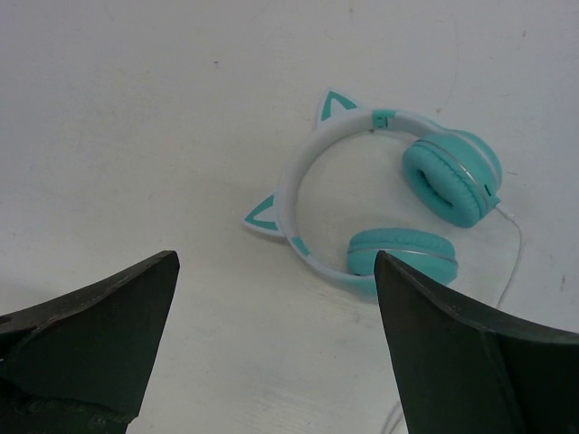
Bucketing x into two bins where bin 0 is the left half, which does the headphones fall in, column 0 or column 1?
Column 1.
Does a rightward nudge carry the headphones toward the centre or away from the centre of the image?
Away from the centre.
